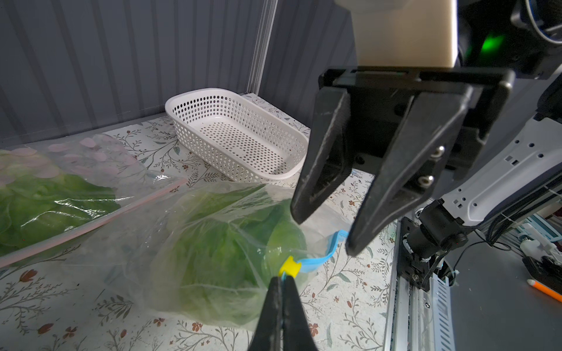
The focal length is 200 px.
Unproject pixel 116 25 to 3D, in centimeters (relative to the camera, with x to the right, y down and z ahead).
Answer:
(-34.5, -29.6, 41.2)

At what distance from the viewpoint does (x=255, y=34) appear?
754 millimetres

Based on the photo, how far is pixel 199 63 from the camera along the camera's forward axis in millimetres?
623

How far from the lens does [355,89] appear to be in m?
0.116

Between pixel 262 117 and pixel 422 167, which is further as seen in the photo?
pixel 262 117

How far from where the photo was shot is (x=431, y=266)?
0.449m

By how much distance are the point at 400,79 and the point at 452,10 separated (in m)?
0.031

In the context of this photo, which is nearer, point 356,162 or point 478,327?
point 356,162

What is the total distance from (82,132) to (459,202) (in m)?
0.827

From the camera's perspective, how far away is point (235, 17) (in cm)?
64.4

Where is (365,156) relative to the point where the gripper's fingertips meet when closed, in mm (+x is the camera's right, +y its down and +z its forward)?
(61, -63, 48)

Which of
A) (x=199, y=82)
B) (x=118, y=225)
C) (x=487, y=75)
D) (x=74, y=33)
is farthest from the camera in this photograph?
(x=199, y=82)

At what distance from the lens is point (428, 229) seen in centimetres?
43.3

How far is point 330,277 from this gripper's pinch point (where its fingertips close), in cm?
33.3

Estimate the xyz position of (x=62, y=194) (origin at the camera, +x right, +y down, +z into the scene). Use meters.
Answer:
(-0.285, 0.023, 0.256)

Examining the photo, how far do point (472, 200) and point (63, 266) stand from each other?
664mm

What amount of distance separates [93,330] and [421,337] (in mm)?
508

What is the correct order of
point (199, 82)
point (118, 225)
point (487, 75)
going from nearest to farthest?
point (487, 75), point (118, 225), point (199, 82)

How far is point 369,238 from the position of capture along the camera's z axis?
9.6cm

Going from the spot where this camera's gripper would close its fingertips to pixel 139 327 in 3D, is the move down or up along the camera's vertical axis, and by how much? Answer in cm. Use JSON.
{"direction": "down", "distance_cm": 13.4}

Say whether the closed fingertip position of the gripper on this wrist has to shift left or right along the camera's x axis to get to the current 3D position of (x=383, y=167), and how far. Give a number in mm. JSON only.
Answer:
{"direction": "right", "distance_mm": 47}

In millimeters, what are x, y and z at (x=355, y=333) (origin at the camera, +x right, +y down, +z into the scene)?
(125, 247, 329)

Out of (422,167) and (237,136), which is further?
(237,136)

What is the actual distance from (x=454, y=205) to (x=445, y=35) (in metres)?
0.406

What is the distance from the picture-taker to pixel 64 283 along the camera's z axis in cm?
26.1

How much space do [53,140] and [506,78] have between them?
65.3 cm

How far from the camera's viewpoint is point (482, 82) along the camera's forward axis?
90mm
